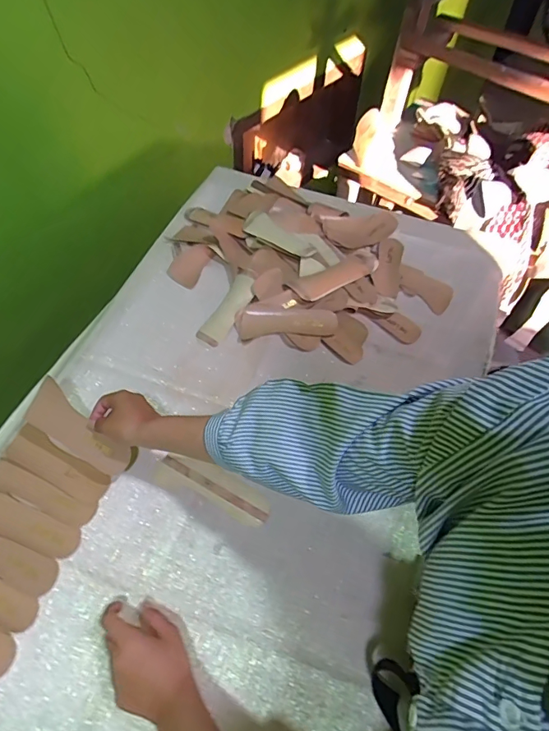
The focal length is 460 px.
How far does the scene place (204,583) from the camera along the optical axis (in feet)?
1.771

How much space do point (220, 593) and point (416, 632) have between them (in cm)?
28.1

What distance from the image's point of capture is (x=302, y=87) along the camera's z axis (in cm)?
143.7

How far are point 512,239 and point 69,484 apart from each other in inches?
38.75

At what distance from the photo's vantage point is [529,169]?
1.033 metres

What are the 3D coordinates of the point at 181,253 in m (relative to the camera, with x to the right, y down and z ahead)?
(-0.166, -0.199, 0.812)

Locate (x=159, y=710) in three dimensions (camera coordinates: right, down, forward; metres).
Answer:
(-0.106, 0.318, 0.425)

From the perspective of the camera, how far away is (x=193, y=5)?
108.4 cm

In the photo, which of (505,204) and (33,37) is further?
(505,204)

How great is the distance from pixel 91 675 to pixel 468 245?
2.748 feet

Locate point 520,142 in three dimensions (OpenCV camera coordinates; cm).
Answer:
(59.2, -53.8, 112.7)

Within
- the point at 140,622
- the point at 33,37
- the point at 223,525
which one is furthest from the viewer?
the point at 33,37

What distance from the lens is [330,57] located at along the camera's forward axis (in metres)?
1.376

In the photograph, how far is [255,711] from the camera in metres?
0.474

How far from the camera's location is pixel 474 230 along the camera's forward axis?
105.3cm

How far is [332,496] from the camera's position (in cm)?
39.8

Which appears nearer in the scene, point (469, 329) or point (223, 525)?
point (223, 525)

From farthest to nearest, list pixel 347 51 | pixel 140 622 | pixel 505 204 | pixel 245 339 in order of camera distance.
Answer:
pixel 347 51
pixel 505 204
pixel 245 339
pixel 140 622

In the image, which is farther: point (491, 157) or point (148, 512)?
point (491, 157)

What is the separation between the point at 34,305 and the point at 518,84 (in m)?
1.156

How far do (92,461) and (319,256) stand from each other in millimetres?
475

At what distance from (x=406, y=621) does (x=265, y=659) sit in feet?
0.536

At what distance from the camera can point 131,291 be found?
30.85 inches
